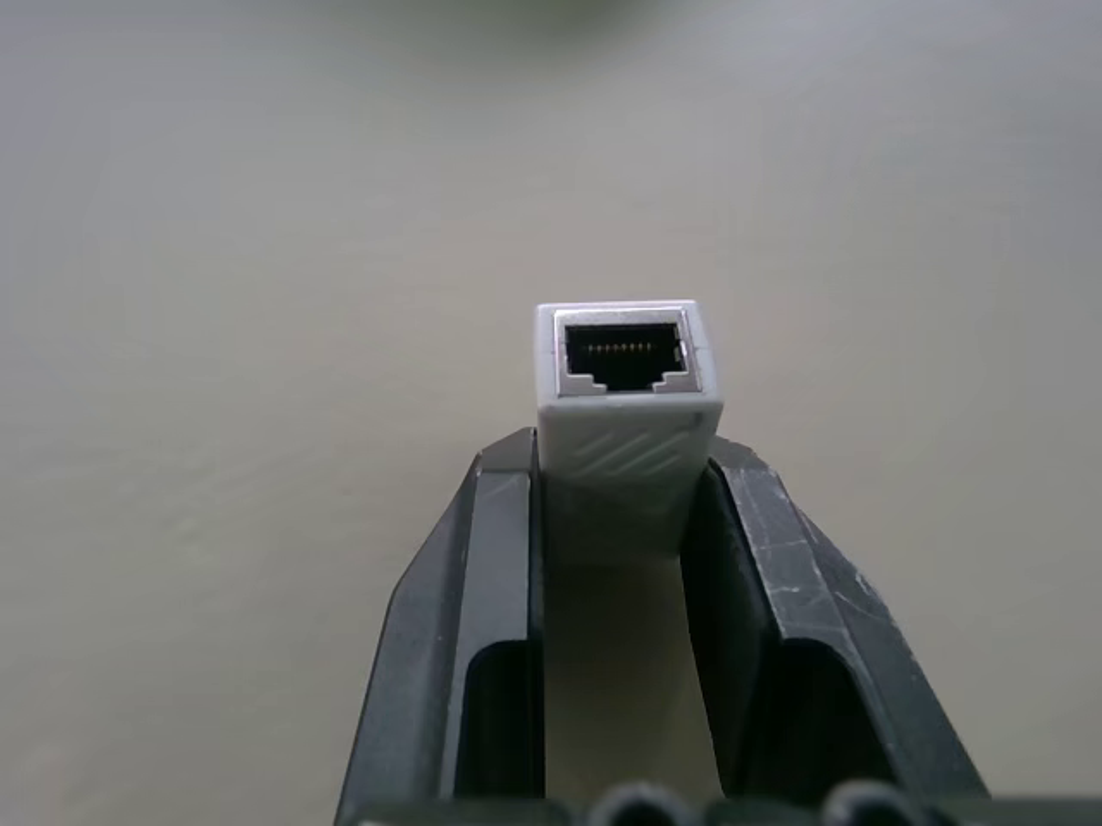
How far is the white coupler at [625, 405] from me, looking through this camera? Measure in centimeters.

7.3 cm

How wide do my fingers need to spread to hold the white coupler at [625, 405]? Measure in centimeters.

2.0 cm

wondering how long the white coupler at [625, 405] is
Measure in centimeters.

3.4 cm

